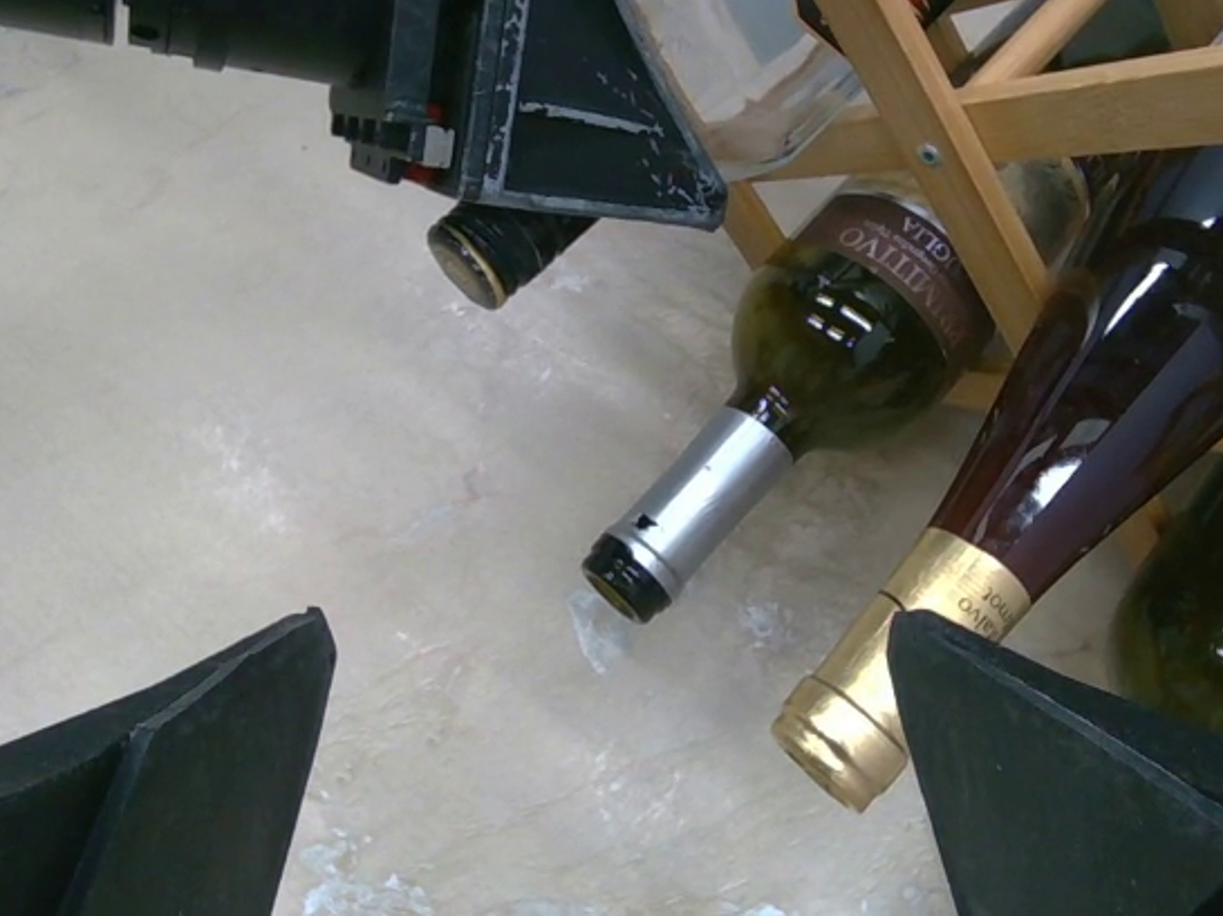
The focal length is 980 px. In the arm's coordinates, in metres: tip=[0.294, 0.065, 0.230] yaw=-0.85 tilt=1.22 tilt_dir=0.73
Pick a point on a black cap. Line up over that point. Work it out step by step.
Black cap: at (623, 581)
Where the gripper would land: (640, 783)
Error right in the picture ≈ -0.002 m
Error up in the picture ≈ 0.046 m
Picture right, in the arm's axes = (cos(yaw), sin(yaw)) = (cos(-0.85), sin(-0.85)) = (0.660, -0.751)
Picture up, in the arm's axes = (-sin(yaw), cos(yaw)) = (0.751, 0.660)
Move = error right * picture right + error up * picture up = -0.002 * (0.660, -0.751) + 0.046 * (0.751, 0.660) = (0.033, 0.032) m
New position = tip + move = (0.294, 0.065) + (0.033, 0.032) = (0.327, 0.097) m
Length of the move = sqrt(0.033^2 + 0.032^2) = 0.046 m
Lined up to begin with (within 0.02 m)? 0.046 >= 0.02, so no
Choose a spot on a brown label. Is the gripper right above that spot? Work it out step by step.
Brown label: at (867, 227)
Where the gripper would land: (640, 783)
Error right in the picture ≈ 0.077 m
Error up in the picture ≈ 0.150 m
Picture right, in the arm's axes = (cos(yaw), sin(yaw)) = (cos(-0.85), sin(-0.85)) = (0.660, -0.751)
Picture up, in the arm's axes = (-sin(yaw), cos(yaw)) = (0.751, 0.660)
Move = error right * picture right + error up * picture up = 0.077 * (0.660, -0.751) + 0.150 * (0.751, 0.660) = (0.163, 0.041) m
New position = tip + move = (0.294, 0.065) + (0.163, 0.041) = (0.457, 0.106) m
Length of the move = sqrt(0.163^2 + 0.041^2) = 0.168 m
Lined up (within 0.02 m)? 0.168 >= 0.02, so no
